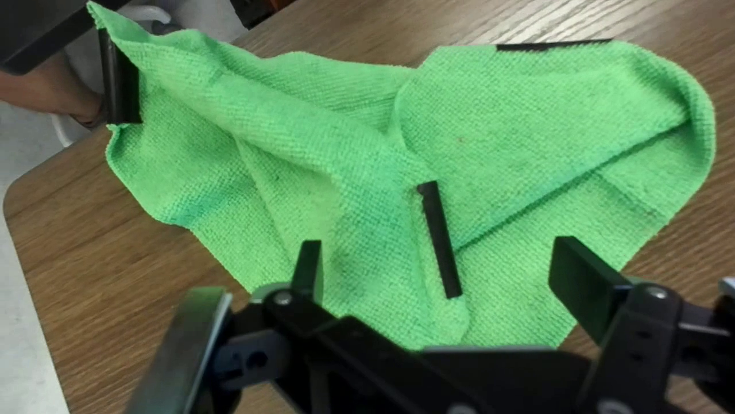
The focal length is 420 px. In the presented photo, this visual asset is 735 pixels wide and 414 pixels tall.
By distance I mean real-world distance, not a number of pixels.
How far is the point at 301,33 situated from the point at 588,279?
179 millimetres

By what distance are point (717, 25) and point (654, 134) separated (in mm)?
59

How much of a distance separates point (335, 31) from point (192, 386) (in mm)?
188

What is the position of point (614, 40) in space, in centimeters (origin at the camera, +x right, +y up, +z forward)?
(11.0, 7.4, 18.7)

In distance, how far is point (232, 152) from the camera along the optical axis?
21.3 centimetres

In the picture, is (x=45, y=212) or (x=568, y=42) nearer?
(x=568, y=42)

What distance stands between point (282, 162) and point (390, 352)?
0.131 metres

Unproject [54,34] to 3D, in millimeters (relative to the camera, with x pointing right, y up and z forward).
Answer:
(-190, 105, 256)

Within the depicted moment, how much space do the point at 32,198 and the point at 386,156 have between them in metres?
0.206

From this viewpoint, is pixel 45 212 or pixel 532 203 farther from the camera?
pixel 45 212

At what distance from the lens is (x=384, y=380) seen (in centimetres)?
7.6

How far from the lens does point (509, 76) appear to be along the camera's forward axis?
0.192m

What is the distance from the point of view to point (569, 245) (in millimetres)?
141

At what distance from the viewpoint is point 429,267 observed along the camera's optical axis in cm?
18.8

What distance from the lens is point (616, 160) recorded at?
18.4 centimetres

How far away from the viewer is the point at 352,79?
0.205m

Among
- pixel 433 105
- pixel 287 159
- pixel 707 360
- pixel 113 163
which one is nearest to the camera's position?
pixel 707 360

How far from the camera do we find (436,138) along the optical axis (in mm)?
200

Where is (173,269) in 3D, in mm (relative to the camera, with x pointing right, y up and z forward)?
(-98, -32, 214)

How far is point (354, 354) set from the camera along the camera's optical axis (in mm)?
84

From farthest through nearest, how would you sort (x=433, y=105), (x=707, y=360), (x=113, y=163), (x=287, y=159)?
1. (x=113, y=163)
2. (x=433, y=105)
3. (x=287, y=159)
4. (x=707, y=360)
